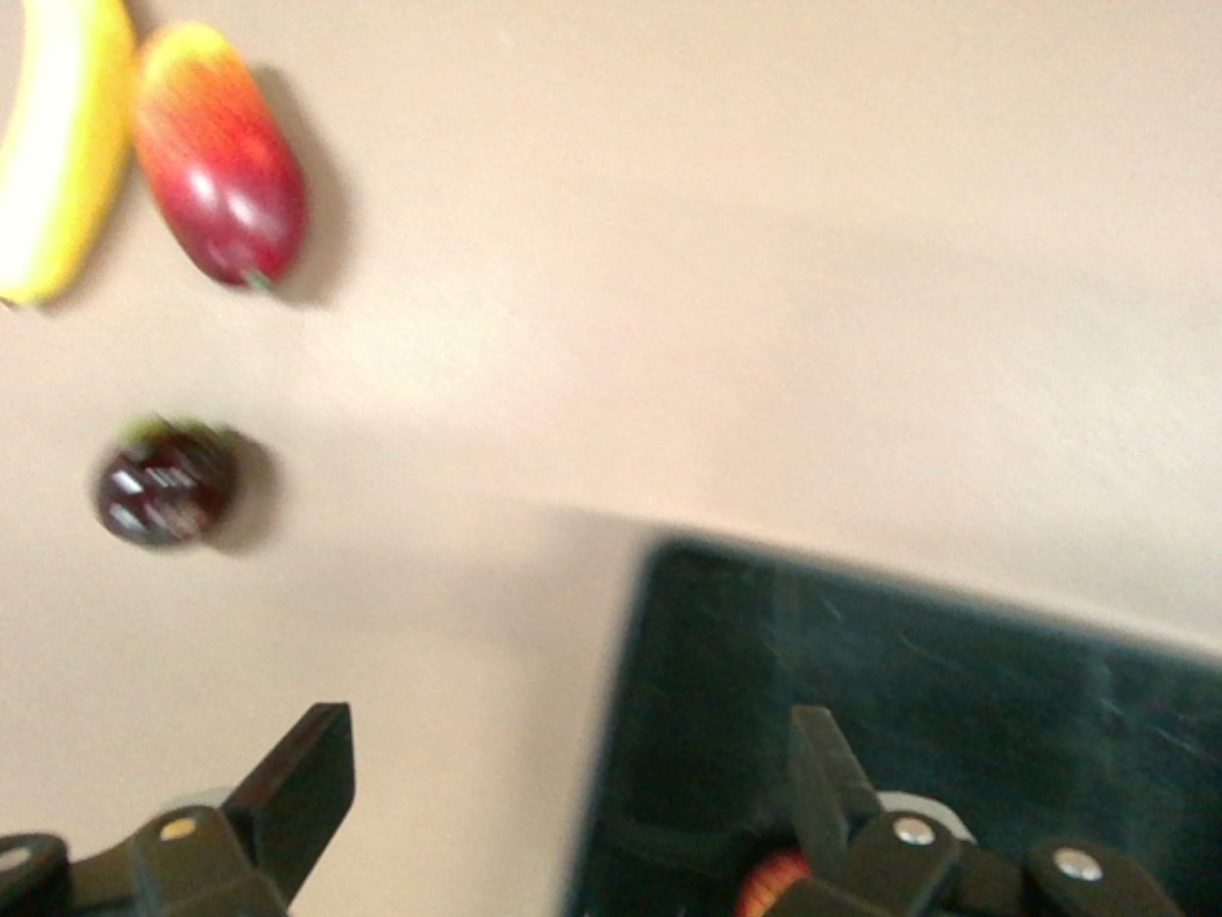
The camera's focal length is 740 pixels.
Query: Please estimate the real-world length of the red-and-yellow fruit seen at [220, 155], taking its longest visible dimension.
Result: 0.121 m.
Query: narrower than 0.05 m, the red-and-yellow fruit seen at [220, 155]? Write 1 for yes and 0 for no.
Result: 0
Query: how far is the banana seen at [58, 144] from the dark fruit seen at [163, 484] in real life
Result: 0.183 m.
